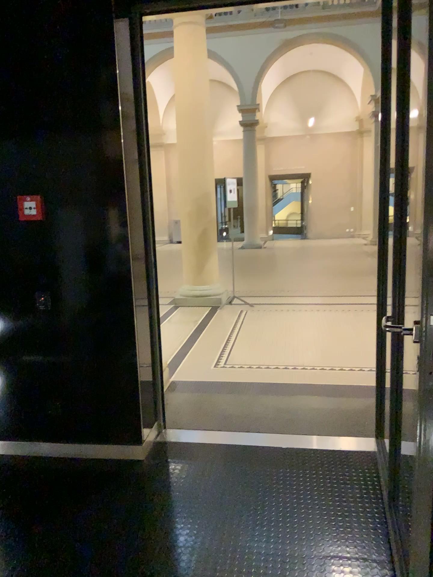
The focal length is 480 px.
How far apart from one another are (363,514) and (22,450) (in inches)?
75.4

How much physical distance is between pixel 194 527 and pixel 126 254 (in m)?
1.39

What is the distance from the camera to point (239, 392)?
3682 millimetres

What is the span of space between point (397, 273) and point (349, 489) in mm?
1155

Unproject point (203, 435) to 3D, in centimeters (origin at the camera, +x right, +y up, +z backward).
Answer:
(-8, -95, -299)

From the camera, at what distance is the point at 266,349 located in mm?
4641

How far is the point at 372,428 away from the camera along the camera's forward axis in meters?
3.00

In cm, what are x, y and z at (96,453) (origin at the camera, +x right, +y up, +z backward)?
(-69, -99, -279)

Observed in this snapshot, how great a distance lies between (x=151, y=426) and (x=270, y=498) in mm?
929

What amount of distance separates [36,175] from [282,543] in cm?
219

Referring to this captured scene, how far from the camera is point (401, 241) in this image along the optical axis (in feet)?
6.44

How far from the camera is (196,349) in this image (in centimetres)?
472

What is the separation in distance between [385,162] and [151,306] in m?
1.54

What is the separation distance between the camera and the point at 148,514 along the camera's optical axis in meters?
2.31

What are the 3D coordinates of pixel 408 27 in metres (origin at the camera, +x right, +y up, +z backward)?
(0.68, 0.90, -1.69)

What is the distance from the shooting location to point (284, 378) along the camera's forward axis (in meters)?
3.91

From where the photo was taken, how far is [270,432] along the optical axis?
2.99 metres

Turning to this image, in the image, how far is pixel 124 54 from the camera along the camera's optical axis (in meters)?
2.44
